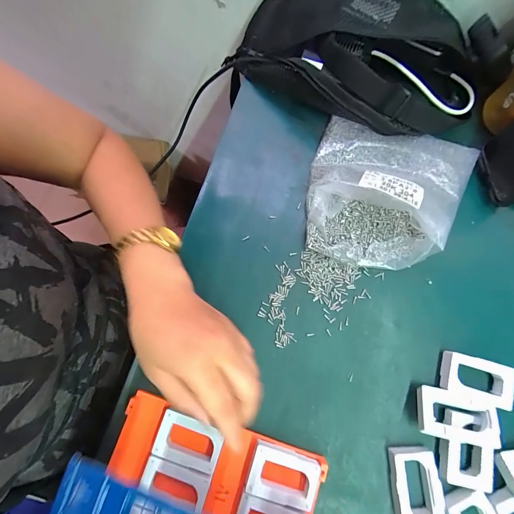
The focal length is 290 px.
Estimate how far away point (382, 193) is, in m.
0.277
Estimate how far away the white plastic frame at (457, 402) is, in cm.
26.3
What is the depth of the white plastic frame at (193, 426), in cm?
26.5
